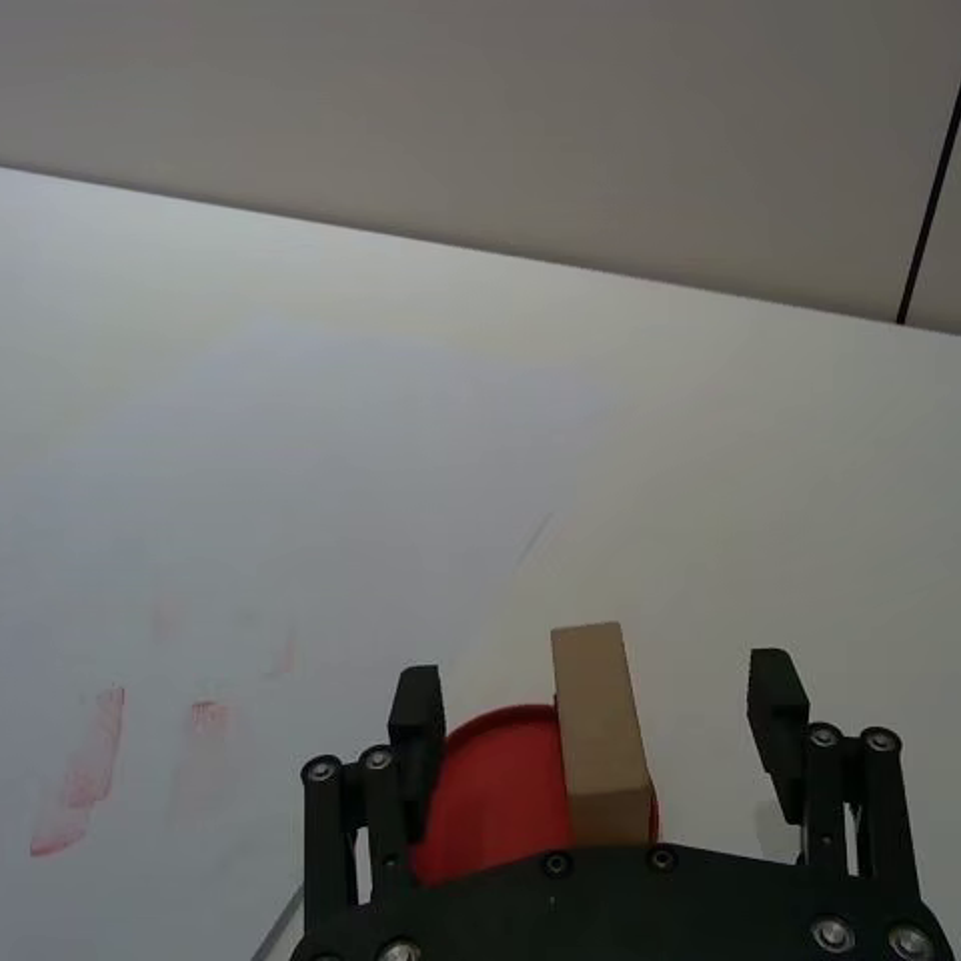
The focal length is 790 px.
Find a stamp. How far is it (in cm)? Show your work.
Location: (601, 731)
Opposite edges: (561, 740), (639, 731)
Apparent span = √((639 − 561)² + (740 − 731)²) = 79 px
Real span ≈ 1.6 cm
Distance = focal length × real span / apparent span = 790 × 1.6 / 79 = 16.0 cm
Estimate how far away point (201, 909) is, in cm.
19.1
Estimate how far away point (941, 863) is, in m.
0.204
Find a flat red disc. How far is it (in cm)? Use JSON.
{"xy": [487, 769], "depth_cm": 20.7}
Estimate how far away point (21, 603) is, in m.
0.266
